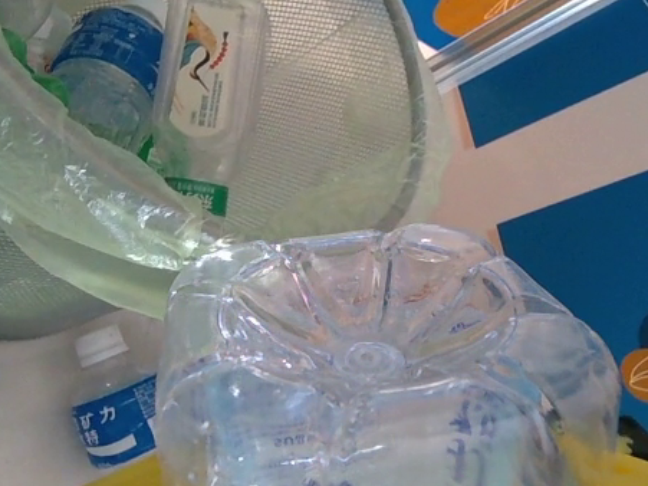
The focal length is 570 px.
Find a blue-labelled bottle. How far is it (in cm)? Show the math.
Location: (104, 61)
Edge pixels: (53, 66), (155, 81)
Span in pixels = sqrt((155 - 53)^2 + (81 - 66)^2) = 103 px
Physical span ≈ 5.6 cm
Distance from the camera = focal length * physical span / span in pixels = 570 * 5.6 / 103 = 31.0 cm
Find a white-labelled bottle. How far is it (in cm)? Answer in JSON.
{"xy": [207, 75], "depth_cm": 32.4}
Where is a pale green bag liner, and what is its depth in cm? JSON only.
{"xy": [355, 104], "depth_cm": 34.2}
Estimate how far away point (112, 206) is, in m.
0.163
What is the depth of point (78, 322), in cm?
34.4
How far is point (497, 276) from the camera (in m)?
0.084
